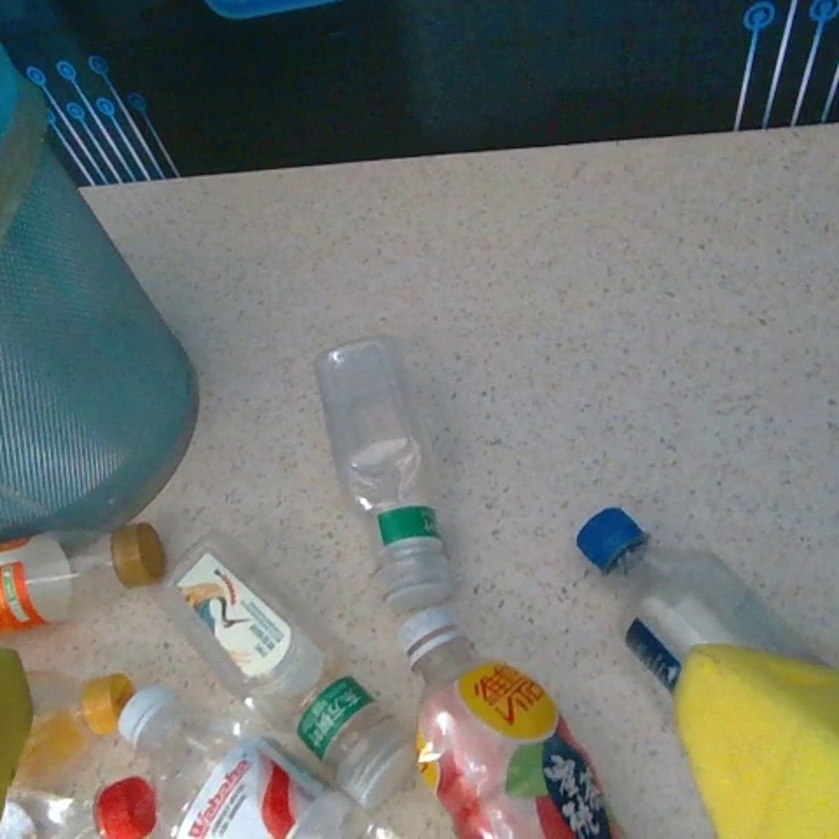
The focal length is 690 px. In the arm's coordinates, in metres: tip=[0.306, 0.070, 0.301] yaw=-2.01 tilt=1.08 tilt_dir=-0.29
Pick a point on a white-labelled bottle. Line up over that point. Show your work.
White-labelled bottle: at (259, 638)
Going straight down, the gripper lands at: (503, 817)
Offset right in the image ≈ -0.112 m
Offset up in the image ≈ 0.083 m
Image right, in the arm's axes = (cos(yaw), sin(yaw)) = (cos(-2.01), sin(-2.01)) = (-0.425, -0.905)
Image up, in the arm's axes = (-sin(yaw), cos(yaw)) = (0.905, -0.425)
Move = offset right × image right + offset up × image up = -0.112 × (-0.425, -0.905) + 0.083 × (0.905, -0.425) = (0.123, 0.066) m
Goal = tip + move = (0.306, 0.070) + (0.123, 0.066) = (0.429, 0.136) m
Length of the move = √(0.123² + 0.066²) = 0.140 m
Lined up to begin with (within 0.02 m)? 0.140 ≥ 0.02, so no
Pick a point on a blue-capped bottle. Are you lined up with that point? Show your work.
Blue-capped bottle: at (670, 603)
Going straight down, the gripper lands at: (503, 817)
Offset right in the image ≈ 0.085 m
Offset up in the image ≈ 0.083 m
Image right, in the arm's axes = (cos(yaw), sin(yaw)) = (cos(-2.01), sin(-2.01)) = (-0.425, -0.905)
Image up, in the arm's axes = (-sin(yaw), cos(yaw)) = (0.905, -0.425)
Move = offset right × image right + offset up × image up = 0.085 × (-0.425, -0.905) + 0.083 × (0.905, -0.425) = (0.039, -0.112) m
Goal = tip + move = (0.306, 0.070) + (0.039, -0.112) = (0.345, -0.042) m
Length of the move = √(0.039² + (-0.112)²) = 0.119 m
Lined up (within 0.02 m)? 0.119 ≥ 0.02, so no
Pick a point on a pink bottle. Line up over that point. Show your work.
Pink bottle: at (504, 743)
Going straight down, the gripper lands at: (503, 817)
Offset right in the image ≈ 0.004 m
Offset up in the image ≈ 0.027 m
Image right, in the arm's axes = (cos(yaw), sin(yaw)) = (cos(-2.01), sin(-2.01)) = (-0.425, -0.905)
Image up, in the arm's axes = (-sin(yaw), cos(yaw)) = (0.905, -0.425)
Move = offset right × image right + offset up × image up = 0.004 × (-0.425, -0.905) + 0.027 × (0.905, -0.425) = (0.023, -0.015) m
Goal = tip + move = (0.306, 0.070) + (0.023, -0.015) = (0.329, 0.055) m
Length of the move = √(0.023² + (-0.015)²) = 0.027 m
Lined up to begin with (within 0.02 m)? 0.027 ≥ 0.02, so no
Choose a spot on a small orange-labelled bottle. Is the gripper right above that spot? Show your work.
Small orange-labelled bottle: at (7, 596)
Going straight down, the gripper lands at: (503, 817)
Offset right in the image ≈ -0.281 m
Offset up in the image ≈ 0.124 m
Image right, in the arm's axes = (cos(yaw), sin(yaw)) = (cos(-2.01), sin(-2.01)) = (-0.425, -0.905)
Image up, in the arm's axes = (-sin(yaw), cos(yaw)) = (0.905, -0.425)
Move = offset right × image right + offset up × image up = -0.281 × (-0.425, -0.905) + 0.124 × (0.905, -0.425) = (0.232, 0.202) m
Goal = tip + move = (0.306, 0.070) + (0.232, 0.202) = (0.538, 0.272) m
Length of the move = √(0.232² + 0.202²) = 0.308 m
Lined up (within 0.02 m)? 0.308 ≥ 0.02, so no
